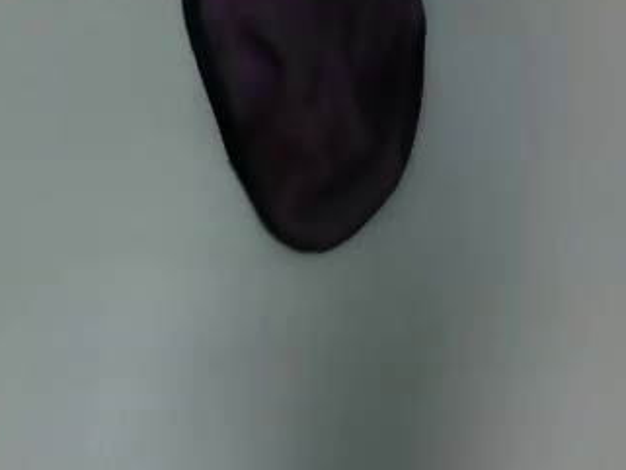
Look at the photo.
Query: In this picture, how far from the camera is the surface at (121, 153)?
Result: Around 53.9 centimeters.
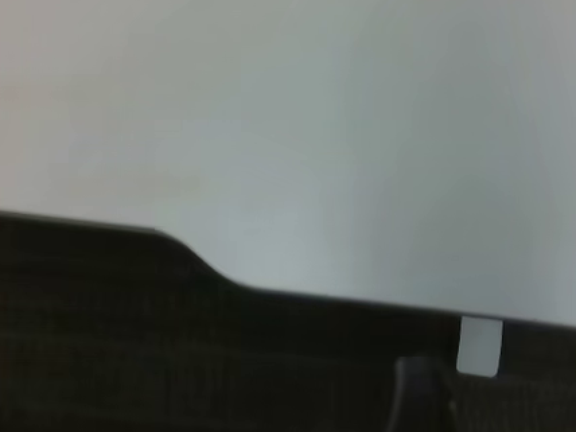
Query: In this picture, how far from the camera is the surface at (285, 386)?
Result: Around 135.7 centimeters.
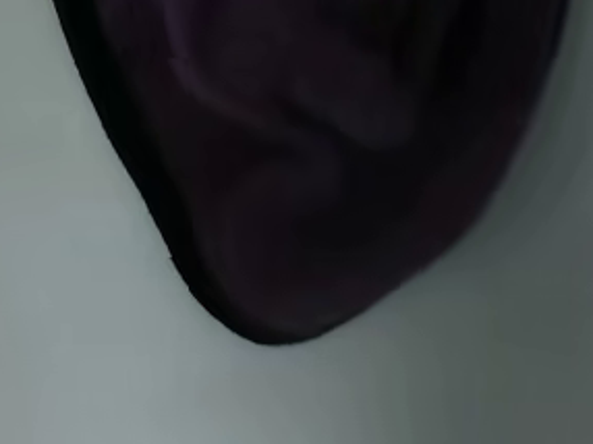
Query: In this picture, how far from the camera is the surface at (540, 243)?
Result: Around 29.3 centimeters.
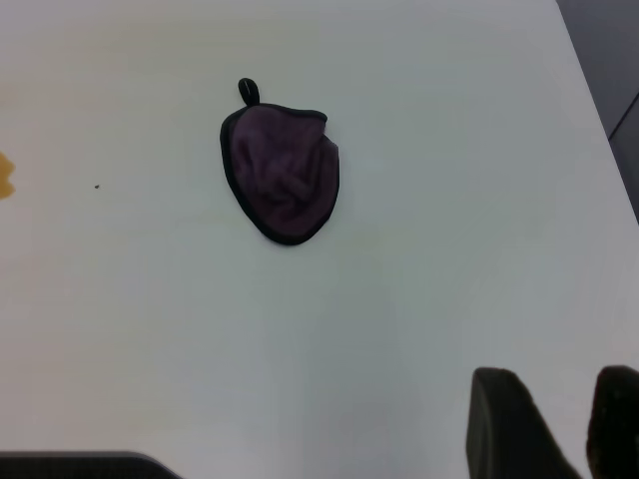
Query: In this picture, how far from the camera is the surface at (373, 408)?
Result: Around 48.7 centimeters.
